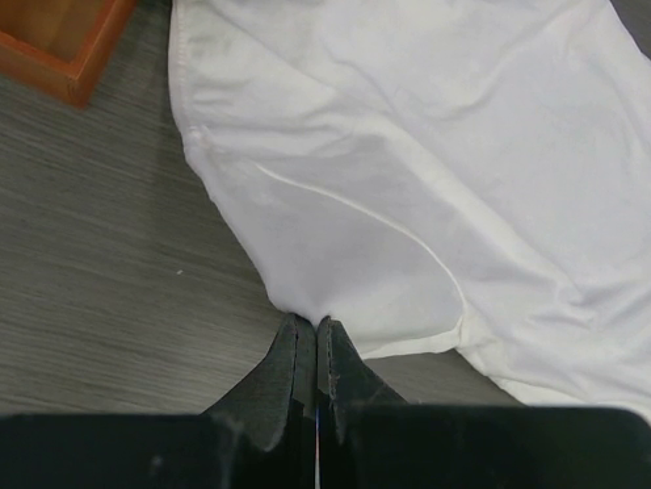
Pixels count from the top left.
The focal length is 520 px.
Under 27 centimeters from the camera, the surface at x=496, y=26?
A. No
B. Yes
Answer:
A. No
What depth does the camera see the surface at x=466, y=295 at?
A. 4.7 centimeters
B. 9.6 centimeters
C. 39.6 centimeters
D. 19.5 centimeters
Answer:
C. 39.6 centimeters
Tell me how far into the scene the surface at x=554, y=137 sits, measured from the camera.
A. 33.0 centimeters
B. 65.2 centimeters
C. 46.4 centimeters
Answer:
C. 46.4 centimeters
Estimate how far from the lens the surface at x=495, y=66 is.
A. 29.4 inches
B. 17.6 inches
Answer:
B. 17.6 inches
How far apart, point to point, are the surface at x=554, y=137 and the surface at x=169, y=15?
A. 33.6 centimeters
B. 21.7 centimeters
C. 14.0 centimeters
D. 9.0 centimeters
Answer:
A. 33.6 centimeters
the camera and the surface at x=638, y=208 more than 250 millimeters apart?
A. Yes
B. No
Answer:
A. Yes
